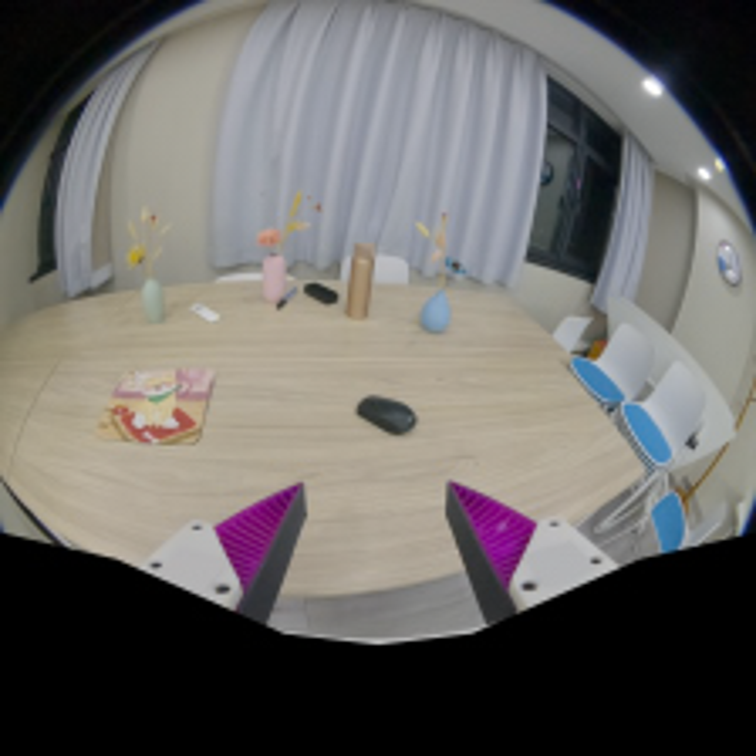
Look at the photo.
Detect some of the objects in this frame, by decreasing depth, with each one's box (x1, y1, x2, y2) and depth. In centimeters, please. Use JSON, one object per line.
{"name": "white blue chair", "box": [341, 253, 408, 284], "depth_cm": 143.2}
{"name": "white blue chair", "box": [554, 317, 594, 351], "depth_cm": 142.0}
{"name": "white blue chair", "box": [570, 324, 655, 412], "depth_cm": 138.3}
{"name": "blue vase", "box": [422, 290, 452, 334], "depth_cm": 78.3}
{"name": "pink vase", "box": [263, 253, 287, 304], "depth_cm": 77.6}
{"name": "white remote control", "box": [189, 304, 219, 321], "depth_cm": 73.3}
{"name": "green vase", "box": [142, 277, 165, 324], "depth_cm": 62.4}
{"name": "black computer mouse", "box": [358, 395, 418, 435], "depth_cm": 50.0}
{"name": "colorful cartoon mouse pad", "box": [98, 368, 213, 446], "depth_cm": 44.6}

